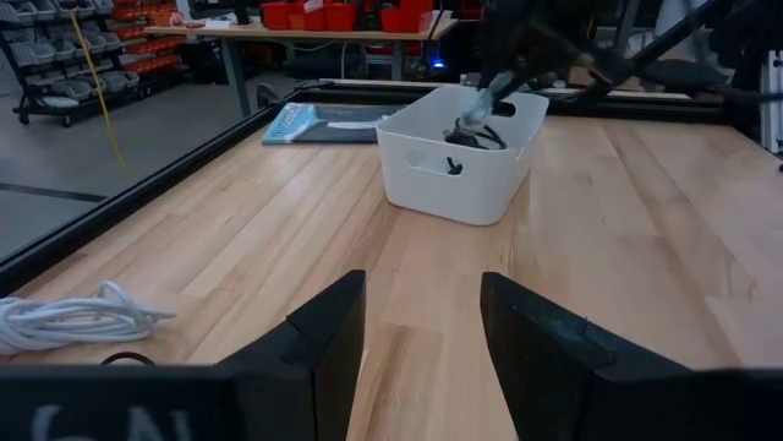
the white bin near (469, 197) left-right relation to gripper	right
fingertip plane to the white bin near (469, 197)	26.1 centimeters
